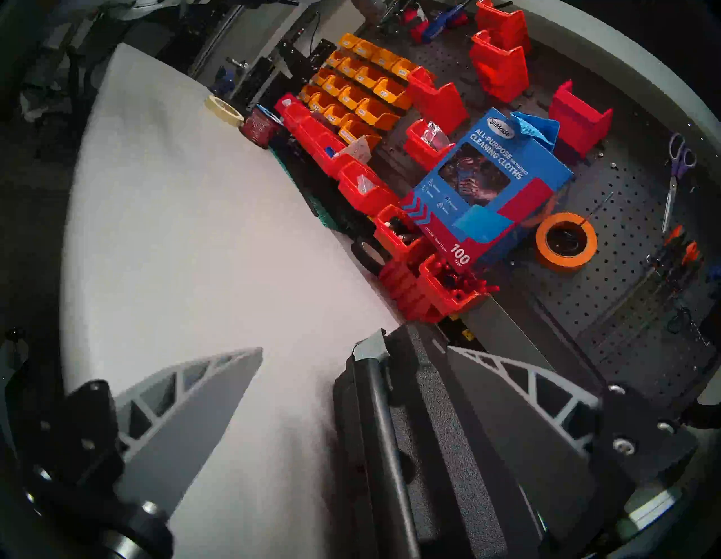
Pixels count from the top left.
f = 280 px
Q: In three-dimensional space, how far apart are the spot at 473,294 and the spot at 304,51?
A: 0.939 m
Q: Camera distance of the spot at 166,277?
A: 0.228 m
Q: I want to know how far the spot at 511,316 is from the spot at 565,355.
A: 0.134 m
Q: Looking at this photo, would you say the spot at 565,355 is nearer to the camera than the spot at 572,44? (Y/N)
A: Y
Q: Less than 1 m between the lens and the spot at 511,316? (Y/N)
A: Y
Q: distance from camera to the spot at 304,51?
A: 0.818 m
